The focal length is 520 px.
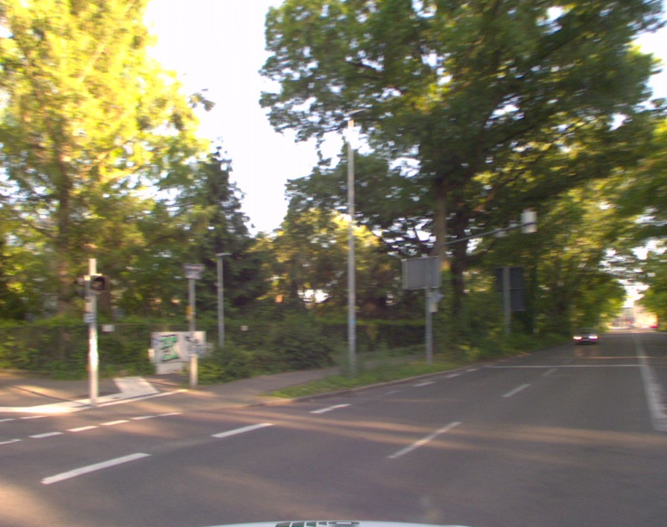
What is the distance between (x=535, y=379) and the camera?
16.2m

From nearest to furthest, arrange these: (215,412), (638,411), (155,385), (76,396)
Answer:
(638,411), (215,412), (76,396), (155,385)

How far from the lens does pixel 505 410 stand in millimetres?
9979

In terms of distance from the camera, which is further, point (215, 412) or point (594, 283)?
point (594, 283)

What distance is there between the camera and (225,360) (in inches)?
619

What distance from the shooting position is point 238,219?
27258mm

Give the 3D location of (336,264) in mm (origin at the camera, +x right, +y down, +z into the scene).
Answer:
(134, 177, 42304)

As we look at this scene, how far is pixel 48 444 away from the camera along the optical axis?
7444 mm

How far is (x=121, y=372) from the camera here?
56.4 ft

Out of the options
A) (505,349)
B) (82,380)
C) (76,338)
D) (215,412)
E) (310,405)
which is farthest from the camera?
(505,349)

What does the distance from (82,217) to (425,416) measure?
17409 mm

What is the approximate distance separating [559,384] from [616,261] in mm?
59448

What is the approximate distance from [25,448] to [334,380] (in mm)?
9655

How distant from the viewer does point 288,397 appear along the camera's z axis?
13067 millimetres

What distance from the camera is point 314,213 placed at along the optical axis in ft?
67.4

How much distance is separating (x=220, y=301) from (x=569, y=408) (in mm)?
14666

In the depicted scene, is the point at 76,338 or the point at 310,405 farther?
the point at 76,338

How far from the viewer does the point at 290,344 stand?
1853 centimetres

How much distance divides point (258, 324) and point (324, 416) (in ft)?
47.7

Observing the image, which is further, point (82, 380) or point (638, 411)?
point (82, 380)

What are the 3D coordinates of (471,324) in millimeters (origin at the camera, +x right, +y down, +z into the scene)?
(7421, 3337, 28550)

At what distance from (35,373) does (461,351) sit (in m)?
17.8

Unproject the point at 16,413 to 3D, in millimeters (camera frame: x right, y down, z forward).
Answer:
(-7093, 3284, 11031)
